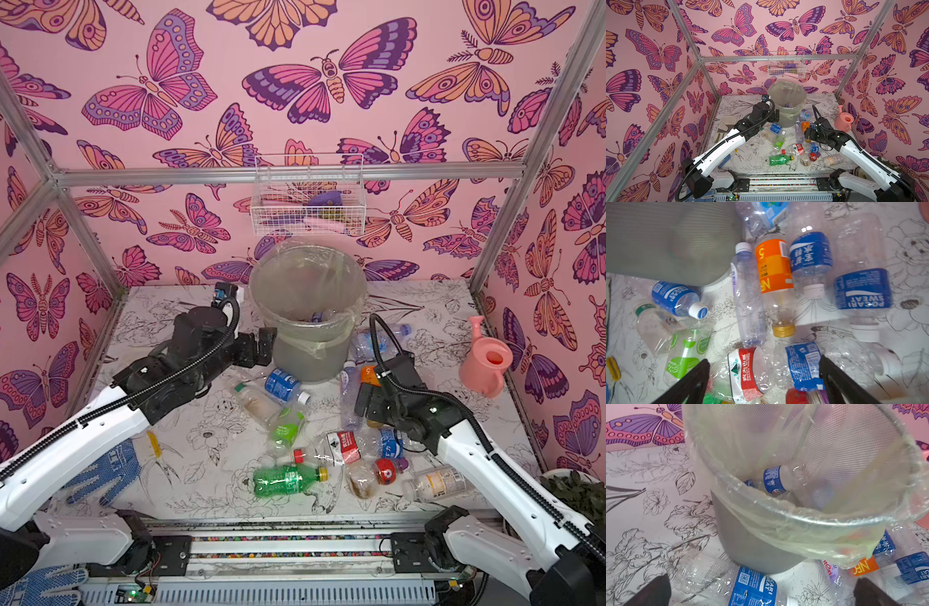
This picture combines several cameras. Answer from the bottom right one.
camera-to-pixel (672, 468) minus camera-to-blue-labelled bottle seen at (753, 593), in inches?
6.1 in
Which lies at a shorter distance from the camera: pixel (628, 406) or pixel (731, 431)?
pixel (731, 431)
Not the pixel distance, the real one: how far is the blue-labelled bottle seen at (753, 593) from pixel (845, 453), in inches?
10.5 in
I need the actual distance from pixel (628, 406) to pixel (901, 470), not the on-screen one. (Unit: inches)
21.4 in
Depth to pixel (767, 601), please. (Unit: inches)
12.8 in
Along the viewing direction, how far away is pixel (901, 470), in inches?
8.4 in
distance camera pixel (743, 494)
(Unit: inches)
5.7 in
